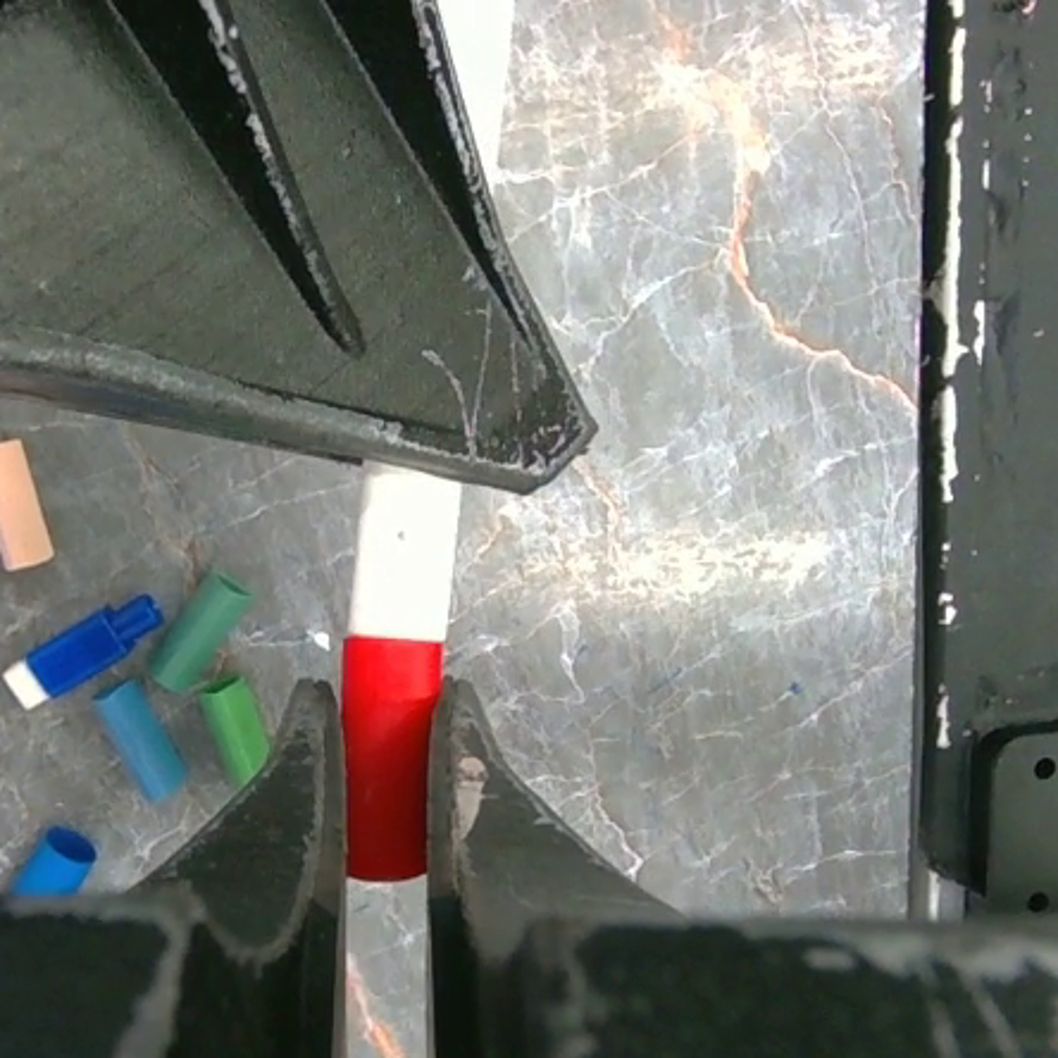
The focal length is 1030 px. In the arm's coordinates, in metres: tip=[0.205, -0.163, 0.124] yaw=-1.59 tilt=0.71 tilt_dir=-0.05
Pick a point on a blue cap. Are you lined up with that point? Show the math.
Blue cap: pixel (134, 727)
Going straight down, the gripper lands at: (383, 570)
Error right in the image ≈ -0.062 m
Error up in the image ≈ -0.037 m
Image right, in the arm's axes = (cos(yaw), sin(yaw)) = (cos(-1.59), sin(-1.59)) = (-0.019, -1.000)
Image up, in the arm's axes = (-sin(yaw), cos(yaw)) = (1.000, -0.019)
Move = error right × image right + error up × image up = -0.062 × (-0.019, -1.000) + (-0.037) × (1.000, -0.019) = (-0.036, 0.063) m
Goal = tip + move = (0.205, -0.163) + (-0.036, 0.063) = (0.169, -0.100) m
Length of the move = √((-0.036)² + 0.063²) = 0.073 m
Lined up (within 0.02 m)? 0.073 ≥ 0.02, so no
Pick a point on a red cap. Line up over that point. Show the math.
Red cap: pixel (387, 666)
Going straight down, the gripper lands at: (383, 570)
Error right in the image ≈ -0.001 m
Error up in the image ≈ 0.011 m (measured parallel to the ground, though from here the point appears below the landing spot)
Image right, in the arm's axes = (cos(yaw), sin(yaw)) = (cos(-1.59), sin(-1.59)) = (-0.019, -1.000)
Image up, in the arm's axes = (-sin(yaw), cos(yaw)) = (1.000, -0.019)
Move = error right × image right + error up × image up = -0.001 × (-0.019, -1.000) + 0.011 × (1.000, -0.019) = (0.011, 0.001) m
Goal = tip + move = (0.205, -0.163) + (0.011, 0.001) = (0.216, -0.162) m
Length of the move = √(0.011² + 0.001²) = 0.011 m
Lined up already (within 0.02 m)? 0.011 < 0.02, so yes
